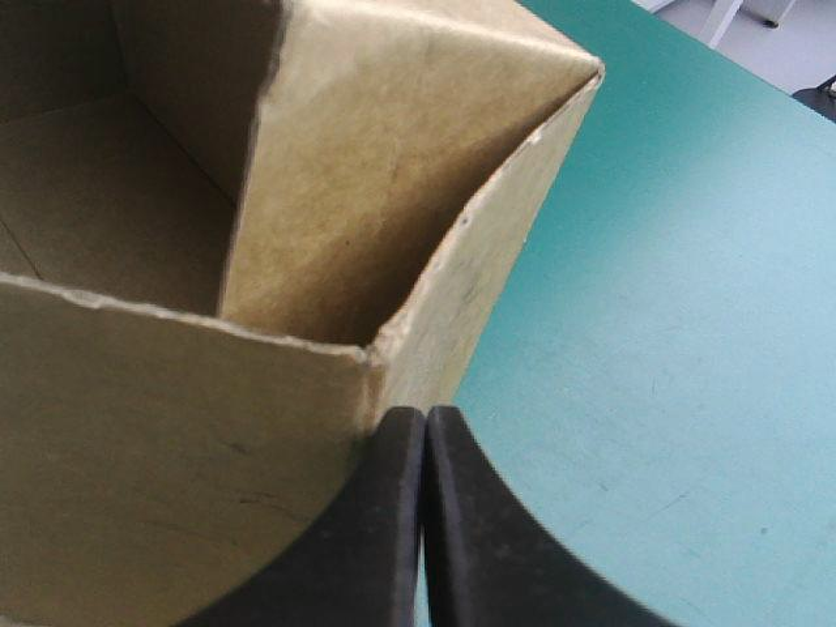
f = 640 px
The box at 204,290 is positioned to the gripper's left.
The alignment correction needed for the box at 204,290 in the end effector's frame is 9.6 cm left and 3.2 cm down.
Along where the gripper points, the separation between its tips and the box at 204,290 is 16.5 cm.
